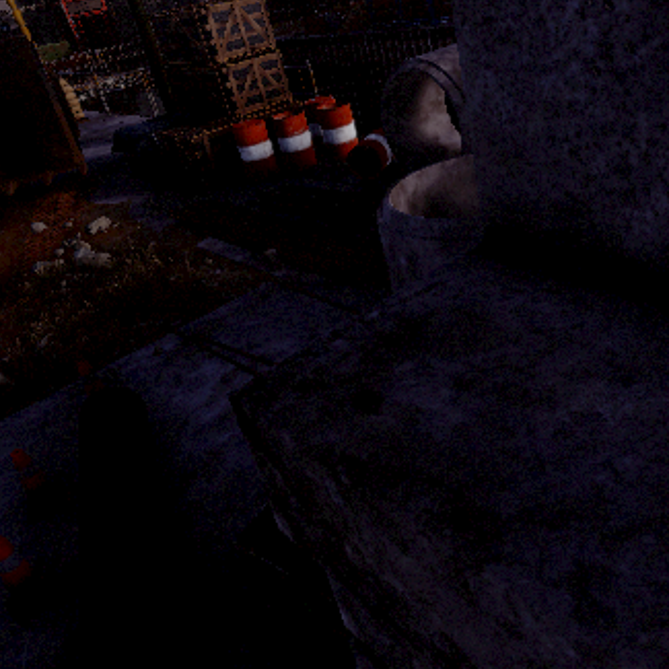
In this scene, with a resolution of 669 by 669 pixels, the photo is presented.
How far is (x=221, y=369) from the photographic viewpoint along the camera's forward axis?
237 inches

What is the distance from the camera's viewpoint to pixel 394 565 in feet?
2.79

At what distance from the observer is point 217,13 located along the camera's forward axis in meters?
10.9

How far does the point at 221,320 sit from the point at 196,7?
264 inches

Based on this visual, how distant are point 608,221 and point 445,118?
9.17 metres

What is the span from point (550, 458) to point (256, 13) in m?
12.0

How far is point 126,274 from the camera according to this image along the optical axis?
26.5 feet

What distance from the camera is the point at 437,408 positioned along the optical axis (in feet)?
2.93

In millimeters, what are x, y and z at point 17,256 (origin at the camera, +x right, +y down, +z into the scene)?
(-4679, -1226, 10467)

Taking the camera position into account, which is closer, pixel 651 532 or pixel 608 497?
pixel 651 532

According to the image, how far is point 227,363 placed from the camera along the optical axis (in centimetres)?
608

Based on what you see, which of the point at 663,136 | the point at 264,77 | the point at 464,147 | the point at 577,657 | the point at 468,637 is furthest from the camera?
the point at 264,77

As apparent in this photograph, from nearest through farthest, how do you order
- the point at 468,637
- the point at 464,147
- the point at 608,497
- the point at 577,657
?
the point at 577,657
the point at 608,497
the point at 468,637
the point at 464,147

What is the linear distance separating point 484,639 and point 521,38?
0.86 meters

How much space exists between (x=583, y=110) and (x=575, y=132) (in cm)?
4

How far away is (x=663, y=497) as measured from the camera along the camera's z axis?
0.67 m

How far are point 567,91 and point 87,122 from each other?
74.0ft

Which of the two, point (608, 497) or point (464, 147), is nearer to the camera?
point (608, 497)

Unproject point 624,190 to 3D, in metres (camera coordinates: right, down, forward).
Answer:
(0.45, -0.23, 0.97)

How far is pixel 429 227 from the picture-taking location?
14.8 ft

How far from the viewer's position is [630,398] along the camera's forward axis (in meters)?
0.81

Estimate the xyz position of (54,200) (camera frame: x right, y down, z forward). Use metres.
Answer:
(-4.77, -2.38, 11.96)

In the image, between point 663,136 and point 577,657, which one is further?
point 663,136
